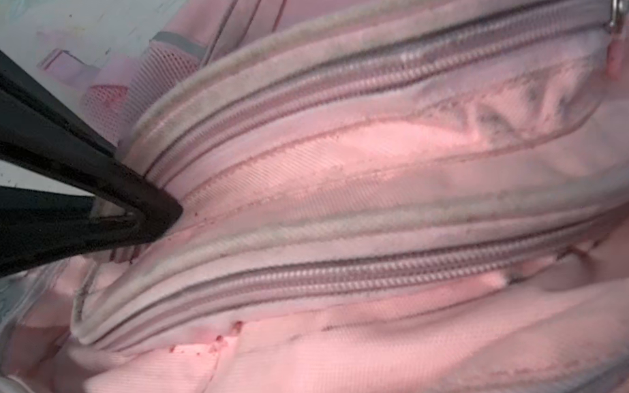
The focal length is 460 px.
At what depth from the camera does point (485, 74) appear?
5.21 inches

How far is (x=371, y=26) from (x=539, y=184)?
0.060 metres

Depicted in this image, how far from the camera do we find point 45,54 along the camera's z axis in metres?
0.532

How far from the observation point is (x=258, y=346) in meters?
0.139

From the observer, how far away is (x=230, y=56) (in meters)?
0.149

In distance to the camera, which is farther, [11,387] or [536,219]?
[11,387]

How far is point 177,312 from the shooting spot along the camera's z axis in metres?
0.150

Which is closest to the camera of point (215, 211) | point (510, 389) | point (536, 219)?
point (510, 389)

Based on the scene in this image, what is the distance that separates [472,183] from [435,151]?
0.053ft

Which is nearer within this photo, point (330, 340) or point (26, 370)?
point (330, 340)

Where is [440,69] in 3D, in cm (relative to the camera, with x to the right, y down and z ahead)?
(3.6, -3.2, 13.2)

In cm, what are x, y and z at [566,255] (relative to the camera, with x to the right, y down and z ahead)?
(7.1, 1.5, 12.0)

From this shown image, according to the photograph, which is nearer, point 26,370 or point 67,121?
point 67,121

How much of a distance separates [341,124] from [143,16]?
17.40 inches

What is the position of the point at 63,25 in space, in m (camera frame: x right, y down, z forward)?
(-0.249, -0.154, 0.553)

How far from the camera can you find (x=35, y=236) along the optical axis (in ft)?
0.505

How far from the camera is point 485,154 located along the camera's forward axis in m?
0.131

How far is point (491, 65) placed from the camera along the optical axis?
0.434 ft

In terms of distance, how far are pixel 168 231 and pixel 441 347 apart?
0.104 metres

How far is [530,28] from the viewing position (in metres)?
0.134

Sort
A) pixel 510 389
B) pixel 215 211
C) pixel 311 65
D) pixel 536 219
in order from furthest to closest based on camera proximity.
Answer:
pixel 215 211, pixel 311 65, pixel 536 219, pixel 510 389

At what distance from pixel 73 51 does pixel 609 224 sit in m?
0.522
